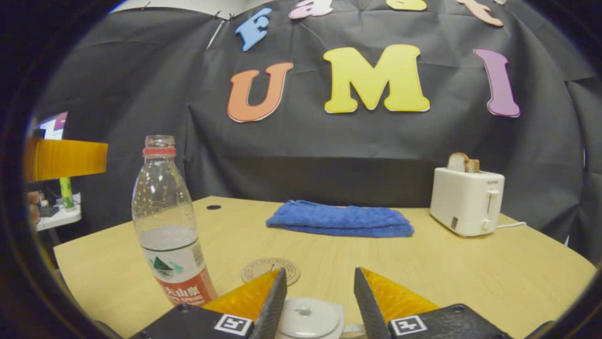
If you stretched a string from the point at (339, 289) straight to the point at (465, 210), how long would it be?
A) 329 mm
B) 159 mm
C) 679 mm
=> A
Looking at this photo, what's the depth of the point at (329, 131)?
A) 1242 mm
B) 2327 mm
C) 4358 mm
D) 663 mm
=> D
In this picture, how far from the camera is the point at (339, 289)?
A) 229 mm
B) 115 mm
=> A
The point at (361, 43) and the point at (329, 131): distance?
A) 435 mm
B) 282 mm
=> A
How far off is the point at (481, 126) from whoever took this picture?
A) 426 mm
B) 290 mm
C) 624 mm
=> A
